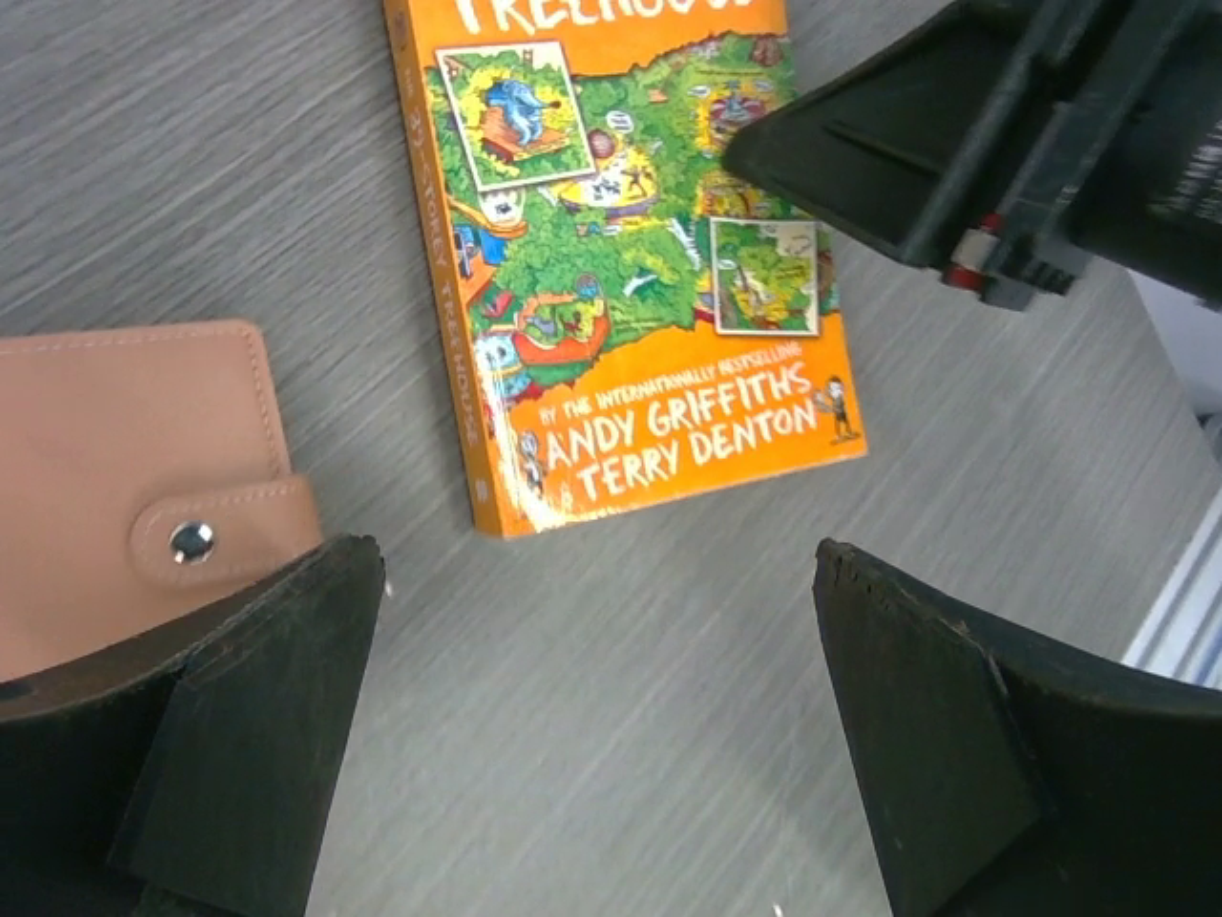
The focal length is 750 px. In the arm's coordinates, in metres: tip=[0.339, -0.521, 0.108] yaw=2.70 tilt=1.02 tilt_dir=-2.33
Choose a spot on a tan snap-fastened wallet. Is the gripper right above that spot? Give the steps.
Tan snap-fastened wallet: at (115, 480)
Where the gripper would land: (474, 539)
Offset right in the image ~ -0.088 m
Offset up in the image ~ 0.016 m
Image right, in the arm's axes = (cos(yaw), sin(yaw)) = (cos(2.70), sin(2.70)) = (-0.904, 0.427)
Image up, in the arm's axes = (-sin(yaw), cos(yaw)) = (-0.427, -0.904)
Move = offset right * image right + offset up * image up = -0.088 * (-0.904, 0.427) + 0.016 * (-0.427, -0.904) = (0.073, -0.052) m
Target = tip + move = (0.339, -0.521) + (0.073, -0.052) = (0.412, -0.573) m
Length of the move = sqrt(0.073**2 + (-0.052)**2) = 0.090 m
Lined up (within 0.02 m)? 0.090 >= 0.02, so no
